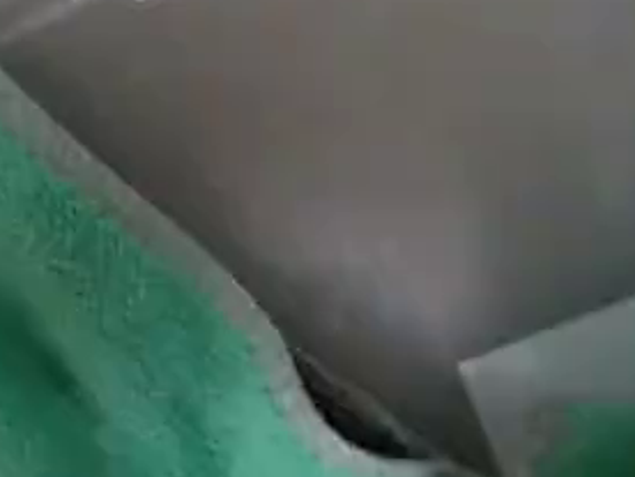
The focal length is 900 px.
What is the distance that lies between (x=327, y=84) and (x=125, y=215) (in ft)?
0.129

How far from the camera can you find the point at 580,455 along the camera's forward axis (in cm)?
17.2

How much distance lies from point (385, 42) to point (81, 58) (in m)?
0.048

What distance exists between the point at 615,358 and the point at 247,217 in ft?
0.239

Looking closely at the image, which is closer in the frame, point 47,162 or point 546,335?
point 47,162

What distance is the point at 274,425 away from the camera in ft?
0.452

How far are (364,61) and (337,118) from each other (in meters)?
0.010

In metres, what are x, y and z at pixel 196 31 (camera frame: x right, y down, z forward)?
(-0.019, -0.032, 0.141)

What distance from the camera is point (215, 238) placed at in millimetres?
154

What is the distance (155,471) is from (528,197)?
0.078 meters

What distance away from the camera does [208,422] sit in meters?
0.138

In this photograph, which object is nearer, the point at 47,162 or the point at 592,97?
the point at 47,162

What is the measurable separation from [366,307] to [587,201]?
42mm

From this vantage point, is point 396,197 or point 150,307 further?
point 396,197

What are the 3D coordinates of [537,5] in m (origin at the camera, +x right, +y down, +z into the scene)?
(0.034, -0.036, 0.145)

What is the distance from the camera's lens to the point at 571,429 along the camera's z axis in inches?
6.84

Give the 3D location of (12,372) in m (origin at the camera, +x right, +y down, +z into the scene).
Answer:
(-0.048, 0.021, 0.134)

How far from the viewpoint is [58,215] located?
0.426 feet

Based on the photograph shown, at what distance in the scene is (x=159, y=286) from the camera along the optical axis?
0.134m

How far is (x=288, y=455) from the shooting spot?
139 millimetres

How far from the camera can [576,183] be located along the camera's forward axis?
0.157 metres
